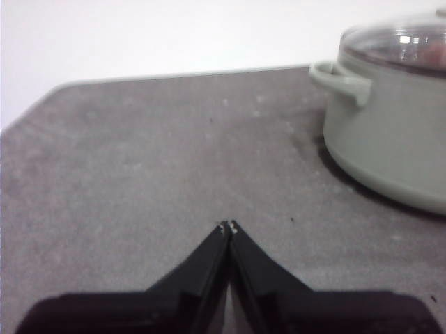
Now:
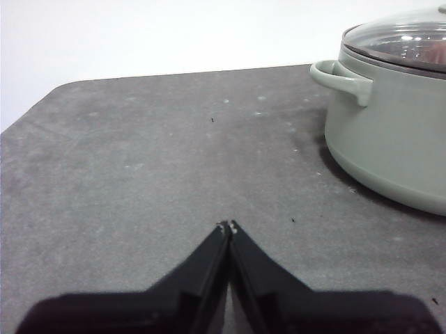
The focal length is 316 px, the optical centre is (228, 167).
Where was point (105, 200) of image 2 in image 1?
[104, 199]
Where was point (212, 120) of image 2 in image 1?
[211, 120]
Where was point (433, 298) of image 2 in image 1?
[432, 296]
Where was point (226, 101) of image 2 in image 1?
[225, 102]
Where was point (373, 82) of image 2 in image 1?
[372, 83]
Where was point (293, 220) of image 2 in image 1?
[292, 219]
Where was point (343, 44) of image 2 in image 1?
[342, 45]
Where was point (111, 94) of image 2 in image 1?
[109, 95]
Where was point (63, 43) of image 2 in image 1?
[62, 44]
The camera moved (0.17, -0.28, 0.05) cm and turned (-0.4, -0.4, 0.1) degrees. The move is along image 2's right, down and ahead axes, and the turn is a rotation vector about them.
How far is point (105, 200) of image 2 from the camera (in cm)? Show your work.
Same point in image 1: (104, 199)
Lens distortion: small
Without the rotation = (104, 199) rotated by (0.4, 0.4, -0.1) degrees = (107, 197)
Disparity in y = 197 - 200 = -3 px, too small to triangulate
Estimated depth ~ 35.2 cm
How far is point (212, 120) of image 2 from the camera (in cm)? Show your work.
Same point in image 1: (211, 120)
Lens distortion: small
Without the rotation = (211, 120) rotated by (0.4, 0.4, -0.1) degrees = (213, 118)
Disparity in y = 118 - 120 = -2 px, too small to triangulate
Estimated depth ~ 51.8 cm
